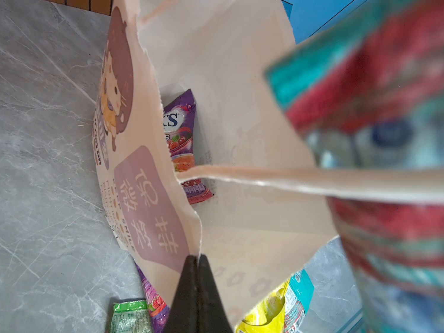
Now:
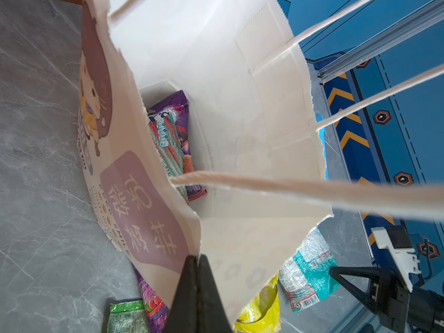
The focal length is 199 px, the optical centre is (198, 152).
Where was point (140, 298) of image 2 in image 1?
[143, 298]
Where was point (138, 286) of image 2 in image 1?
[141, 286]
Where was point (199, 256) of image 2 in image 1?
on the gripper
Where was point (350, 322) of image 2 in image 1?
[354, 325]
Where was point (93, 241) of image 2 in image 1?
[97, 241]
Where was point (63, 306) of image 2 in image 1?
[67, 304]
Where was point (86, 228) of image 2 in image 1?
[90, 228]
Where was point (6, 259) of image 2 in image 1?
[12, 258]
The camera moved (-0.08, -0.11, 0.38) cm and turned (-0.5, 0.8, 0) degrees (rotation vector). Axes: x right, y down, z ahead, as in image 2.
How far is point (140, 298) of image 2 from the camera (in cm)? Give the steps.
Match in image 1: (143, 298)
Lens distortion: small, but non-square pixels can throw off triangulation
Depth ≈ 30.4 cm
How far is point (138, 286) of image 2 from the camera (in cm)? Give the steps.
Match in image 1: (141, 286)
Lens distortion: small, but non-square pixels can throw off triangulation
Depth ≈ 30.5 cm
